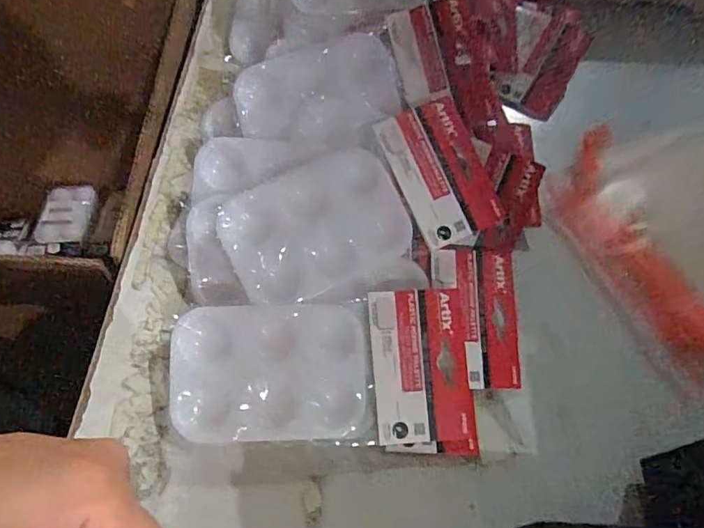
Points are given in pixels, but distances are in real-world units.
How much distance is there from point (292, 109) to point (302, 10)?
0.417ft

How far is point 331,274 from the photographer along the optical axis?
13.28 inches

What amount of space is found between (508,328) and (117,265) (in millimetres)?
302

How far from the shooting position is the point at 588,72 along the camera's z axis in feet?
1.74

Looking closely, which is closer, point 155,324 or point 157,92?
point 155,324

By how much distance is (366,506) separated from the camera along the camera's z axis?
0.30 m

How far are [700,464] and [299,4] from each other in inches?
18.07

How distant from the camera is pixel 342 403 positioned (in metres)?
0.32

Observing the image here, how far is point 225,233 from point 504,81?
0.31 meters

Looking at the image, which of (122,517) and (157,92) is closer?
(122,517)

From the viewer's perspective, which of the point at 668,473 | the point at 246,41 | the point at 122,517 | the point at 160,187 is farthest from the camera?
the point at 246,41

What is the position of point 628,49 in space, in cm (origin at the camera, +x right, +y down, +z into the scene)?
(27.3, -21.1, 53.4)

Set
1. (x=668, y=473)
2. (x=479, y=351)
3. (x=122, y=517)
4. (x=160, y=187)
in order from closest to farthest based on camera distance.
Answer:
(x=122, y=517) → (x=668, y=473) → (x=479, y=351) → (x=160, y=187)

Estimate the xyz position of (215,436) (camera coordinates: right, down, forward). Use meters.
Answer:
(-0.086, 0.109, 0.304)

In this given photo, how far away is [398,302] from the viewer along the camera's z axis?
0.34 m

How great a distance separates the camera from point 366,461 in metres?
0.31

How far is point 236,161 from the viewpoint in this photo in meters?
0.38

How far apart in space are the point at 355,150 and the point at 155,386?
21.9 cm

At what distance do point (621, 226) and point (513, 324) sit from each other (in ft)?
0.48

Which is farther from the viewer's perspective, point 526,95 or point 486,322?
point 526,95

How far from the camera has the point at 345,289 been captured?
33.7cm

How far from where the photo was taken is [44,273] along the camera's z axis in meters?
0.39

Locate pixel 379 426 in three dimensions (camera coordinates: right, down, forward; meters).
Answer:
(0.018, 0.105, 0.318)
